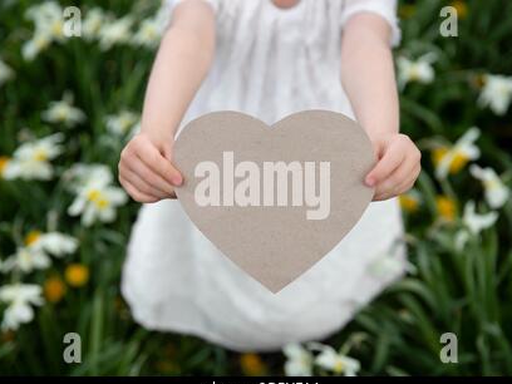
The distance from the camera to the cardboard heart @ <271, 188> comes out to 117.2 cm.
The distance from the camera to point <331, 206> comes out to 117.8 cm.
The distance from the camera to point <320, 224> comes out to 119.1 cm.
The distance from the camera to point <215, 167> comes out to 115.4 cm.
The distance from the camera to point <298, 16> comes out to 135.7 cm.
